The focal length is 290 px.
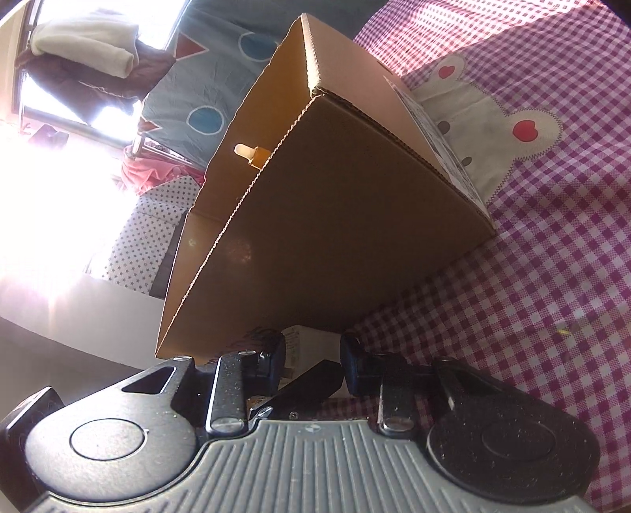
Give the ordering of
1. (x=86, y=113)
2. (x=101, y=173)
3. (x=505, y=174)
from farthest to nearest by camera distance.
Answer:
(x=101, y=173) > (x=86, y=113) > (x=505, y=174)

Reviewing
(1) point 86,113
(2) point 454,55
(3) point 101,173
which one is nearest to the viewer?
(2) point 454,55

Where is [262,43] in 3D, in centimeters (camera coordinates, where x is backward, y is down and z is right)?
(-109.8, -108.0, -24.3)

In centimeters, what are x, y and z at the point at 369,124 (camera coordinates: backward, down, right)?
(-7.7, -4.2, 1.6)

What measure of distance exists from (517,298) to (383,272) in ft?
0.220

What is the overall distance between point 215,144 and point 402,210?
1.747m

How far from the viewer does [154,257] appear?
1082mm

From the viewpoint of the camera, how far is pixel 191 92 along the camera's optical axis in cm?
129.0

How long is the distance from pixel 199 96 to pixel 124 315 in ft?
3.862

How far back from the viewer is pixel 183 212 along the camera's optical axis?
3.960 feet

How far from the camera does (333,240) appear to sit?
0.120 metres

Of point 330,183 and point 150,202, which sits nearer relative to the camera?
point 330,183

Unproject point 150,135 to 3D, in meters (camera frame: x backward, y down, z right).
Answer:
(-1.478, -0.817, -0.995)

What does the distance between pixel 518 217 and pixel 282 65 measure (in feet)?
0.760

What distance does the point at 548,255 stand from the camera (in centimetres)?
9.7

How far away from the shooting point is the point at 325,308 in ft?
0.569

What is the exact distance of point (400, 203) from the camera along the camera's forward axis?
0.104 metres

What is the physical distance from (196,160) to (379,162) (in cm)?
186.3

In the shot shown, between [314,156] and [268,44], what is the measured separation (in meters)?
1.475

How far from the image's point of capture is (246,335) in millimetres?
206

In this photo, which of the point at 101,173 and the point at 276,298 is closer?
the point at 276,298

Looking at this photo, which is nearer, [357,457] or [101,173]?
[357,457]

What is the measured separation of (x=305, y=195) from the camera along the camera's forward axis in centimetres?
9.8
